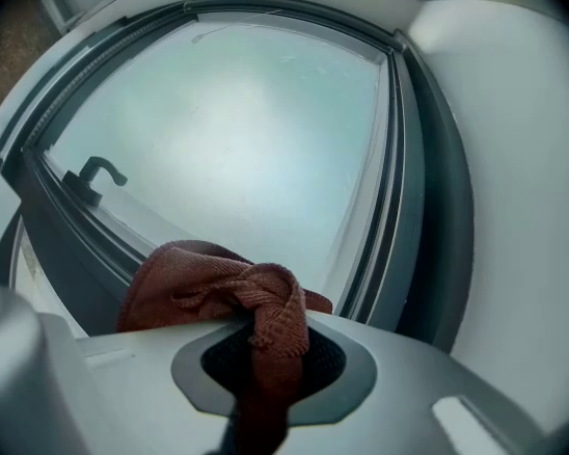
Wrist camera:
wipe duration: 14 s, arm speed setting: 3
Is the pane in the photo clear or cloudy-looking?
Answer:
Cloudy-looking
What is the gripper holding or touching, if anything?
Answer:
The gripper appears to be holding a reddish-brown cloth.
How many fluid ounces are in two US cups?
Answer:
Two US cups hold 16 US fluid ounces.
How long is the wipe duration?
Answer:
14 s
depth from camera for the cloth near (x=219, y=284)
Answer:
about 8.2 cm
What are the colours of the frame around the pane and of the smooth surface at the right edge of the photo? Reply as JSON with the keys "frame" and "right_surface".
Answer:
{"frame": "dark grey", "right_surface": "white"}
